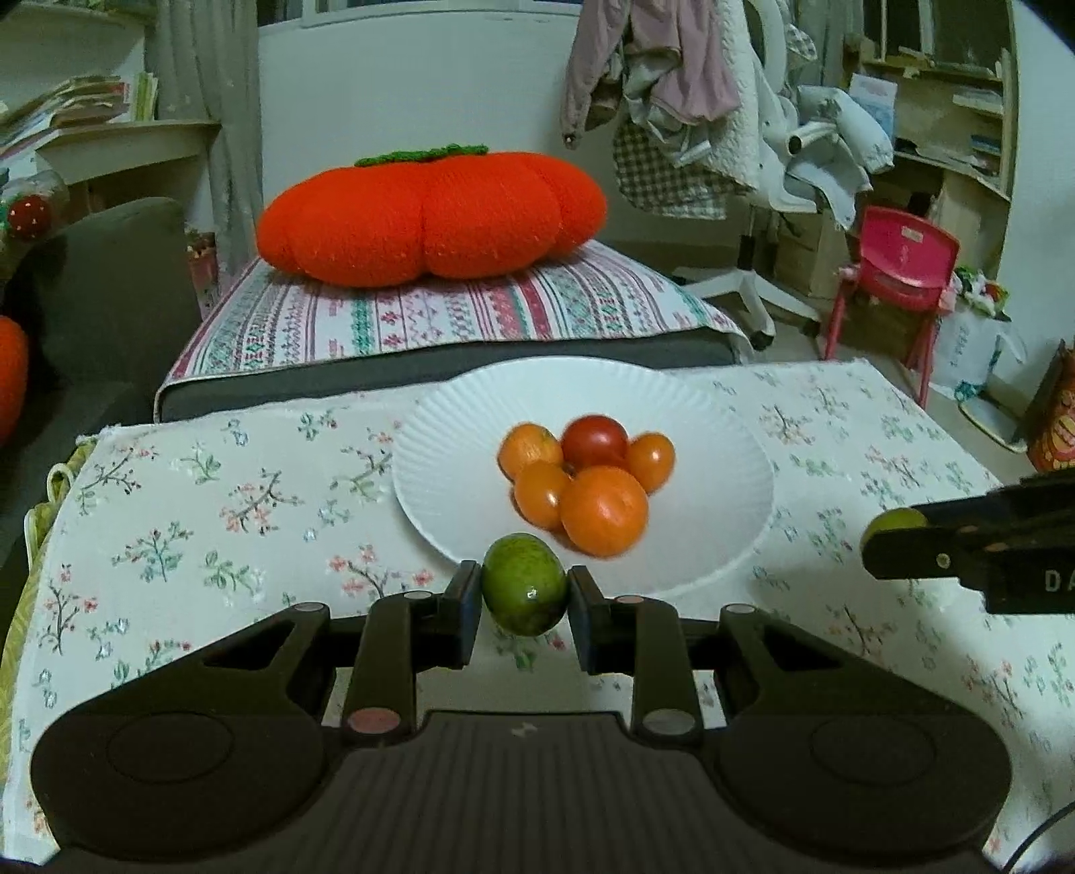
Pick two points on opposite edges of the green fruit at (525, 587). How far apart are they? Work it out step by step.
Physical span: about 3.2 cm
Edge pixels: (525, 533), (525, 637)
Span in the image = 637 - 533 = 104 px
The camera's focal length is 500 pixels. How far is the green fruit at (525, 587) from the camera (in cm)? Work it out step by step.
Distance = focal length * physical span / span in the image = 500 * 3.2 / 104 = 15.4 cm
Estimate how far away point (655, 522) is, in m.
0.269
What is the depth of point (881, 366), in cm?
124.1
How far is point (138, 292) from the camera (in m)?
0.380
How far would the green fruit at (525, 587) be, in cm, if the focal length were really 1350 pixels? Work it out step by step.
Distance = focal length * physical span / span in the image = 1350 * 3.2 / 104 = 41.5 cm
